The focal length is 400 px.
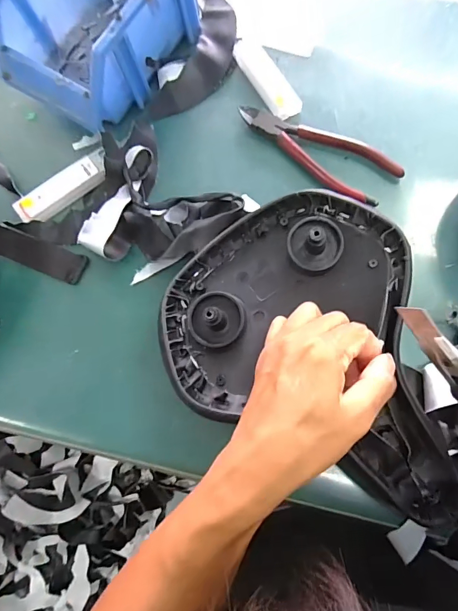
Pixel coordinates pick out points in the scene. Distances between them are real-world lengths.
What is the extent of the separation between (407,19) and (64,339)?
0.455 metres

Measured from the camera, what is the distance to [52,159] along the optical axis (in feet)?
1.311

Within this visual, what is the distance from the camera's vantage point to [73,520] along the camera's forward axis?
622 millimetres

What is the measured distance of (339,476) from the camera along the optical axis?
11.92 inches

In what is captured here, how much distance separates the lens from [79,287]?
0.361 meters

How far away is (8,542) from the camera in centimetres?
67.7

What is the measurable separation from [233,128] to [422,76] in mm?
192

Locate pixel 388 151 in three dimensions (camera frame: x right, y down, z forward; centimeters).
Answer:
(14.8, -14.1, 35.6)

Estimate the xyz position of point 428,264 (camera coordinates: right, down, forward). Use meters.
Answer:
(0.174, -0.035, 0.331)

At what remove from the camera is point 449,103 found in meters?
0.363

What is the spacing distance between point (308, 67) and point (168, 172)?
0.175 meters

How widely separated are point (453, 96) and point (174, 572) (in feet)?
1.460

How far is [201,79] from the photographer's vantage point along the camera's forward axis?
38.6cm

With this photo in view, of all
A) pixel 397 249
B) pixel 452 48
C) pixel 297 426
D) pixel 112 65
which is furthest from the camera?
pixel 452 48

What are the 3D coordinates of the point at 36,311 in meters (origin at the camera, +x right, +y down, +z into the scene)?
(-0.164, 0.006, 0.358)

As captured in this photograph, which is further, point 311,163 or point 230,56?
point 230,56

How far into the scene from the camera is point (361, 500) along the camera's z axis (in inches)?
11.61

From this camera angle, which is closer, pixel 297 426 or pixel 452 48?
pixel 297 426

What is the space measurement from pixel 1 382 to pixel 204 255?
202 millimetres

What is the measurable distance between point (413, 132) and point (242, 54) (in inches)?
7.08

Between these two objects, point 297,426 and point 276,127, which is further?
point 276,127

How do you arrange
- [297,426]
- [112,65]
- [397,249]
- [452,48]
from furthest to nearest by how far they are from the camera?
[452,48] > [112,65] > [397,249] > [297,426]

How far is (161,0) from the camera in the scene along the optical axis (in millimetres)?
355
